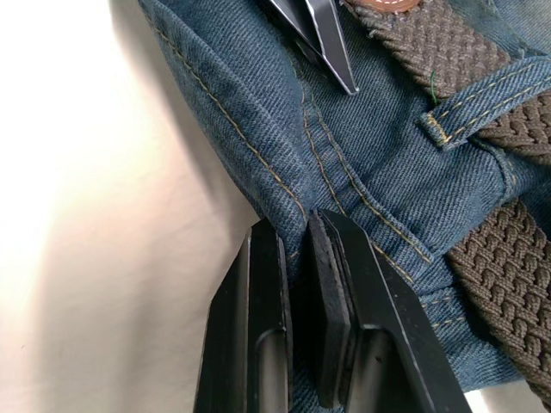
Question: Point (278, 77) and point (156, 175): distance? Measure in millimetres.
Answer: 50mm

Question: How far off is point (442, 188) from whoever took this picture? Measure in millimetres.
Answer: 97mm

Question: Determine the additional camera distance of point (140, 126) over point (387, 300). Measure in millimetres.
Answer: 53mm

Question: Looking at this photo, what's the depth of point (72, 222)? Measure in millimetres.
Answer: 103mm

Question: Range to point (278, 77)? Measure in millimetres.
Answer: 101mm

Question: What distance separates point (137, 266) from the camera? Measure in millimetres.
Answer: 101mm

